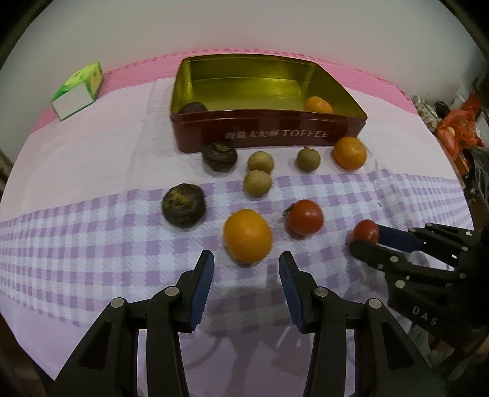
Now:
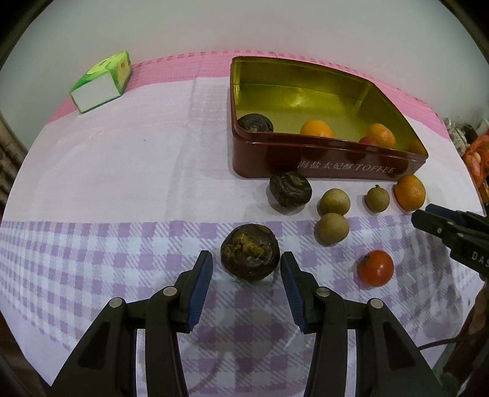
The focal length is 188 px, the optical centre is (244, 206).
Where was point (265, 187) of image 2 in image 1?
[200, 158]
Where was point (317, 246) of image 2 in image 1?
[244, 200]
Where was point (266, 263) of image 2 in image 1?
[190, 210]
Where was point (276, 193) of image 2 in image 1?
[206, 160]
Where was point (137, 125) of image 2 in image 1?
[107, 124]
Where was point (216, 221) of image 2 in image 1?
[162, 187]
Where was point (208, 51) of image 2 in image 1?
[170, 53]
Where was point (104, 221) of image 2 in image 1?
[81, 200]
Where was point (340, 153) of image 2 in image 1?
[260, 121]
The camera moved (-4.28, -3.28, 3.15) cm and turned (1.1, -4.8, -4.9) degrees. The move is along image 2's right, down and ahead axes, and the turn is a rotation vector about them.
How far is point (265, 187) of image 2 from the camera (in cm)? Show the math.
In image 1: (200, 158)
Lens distortion: small
With the camera's turn undone = (200, 158) rotated by (-1.1, 4.8, 4.9) degrees = (220, 160)
Disparity in x = 220 - 265 = -45 px
Pixels from centre = 220 - 244 = -24 px
Depth = (focal length * move right - pixels from centre * move ahead) / disparity = (188 * (-4.28) - (-24) * 3.15) / (-45) = (-804.64 - (-75.6)) / (-45) = -729.04 / (-45) = 16.2 cm
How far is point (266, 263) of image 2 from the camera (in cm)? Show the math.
In image 1: (190, 210)
Lens distortion: small
With the camera's turn undone = (190, 210) rotated by (-1.1, 4.8, 4.9) degrees = (206, 210)
Disparity in x = 206 - 266 = -60 px
Pixels from centre = 206 - 244 = -38 px
Depth = (focal length * move right - pixels from centre * move ahead) / disparity = (188 * (-4.28) - (-38) * 3.15) / (-60) = (-804.64 - (-119.7)) / (-60) = -684.94 / (-60) = 11.4 cm
